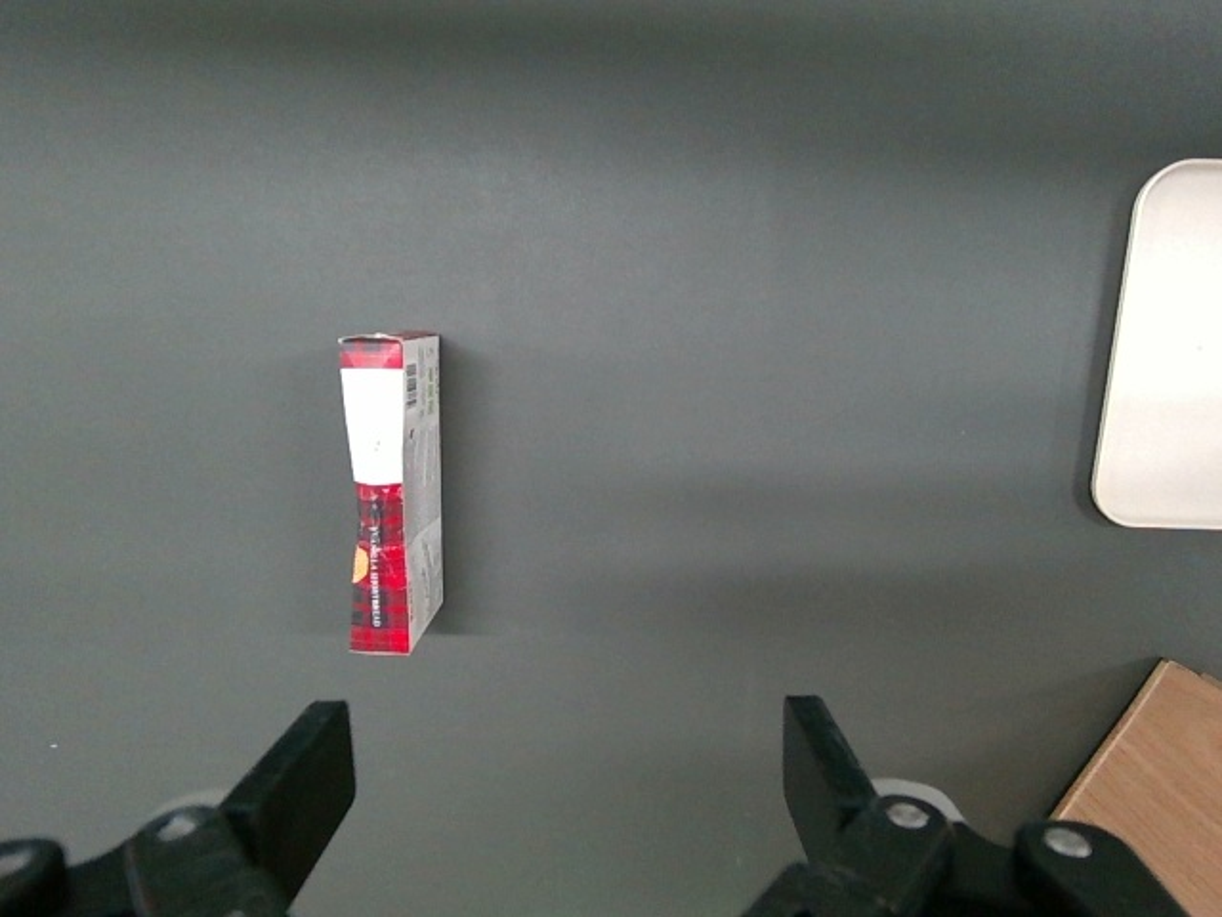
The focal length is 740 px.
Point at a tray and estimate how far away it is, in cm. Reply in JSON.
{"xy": [1165, 365], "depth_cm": 52.7}
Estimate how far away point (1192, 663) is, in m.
0.57
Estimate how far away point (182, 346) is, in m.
0.51
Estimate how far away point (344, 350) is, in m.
0.44
